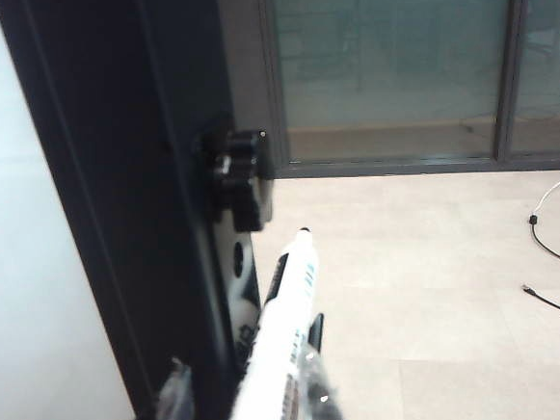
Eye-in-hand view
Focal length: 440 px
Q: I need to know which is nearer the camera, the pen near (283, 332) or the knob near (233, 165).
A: The knob.
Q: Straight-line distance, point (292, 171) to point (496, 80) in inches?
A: About 39.6 in.
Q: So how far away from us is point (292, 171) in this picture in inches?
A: About 86.2 in.
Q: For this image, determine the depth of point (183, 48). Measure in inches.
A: About 2.9 in.
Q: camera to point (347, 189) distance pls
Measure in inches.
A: About 83.0 in.
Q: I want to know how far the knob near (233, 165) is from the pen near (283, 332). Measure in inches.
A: About 1.8 in.
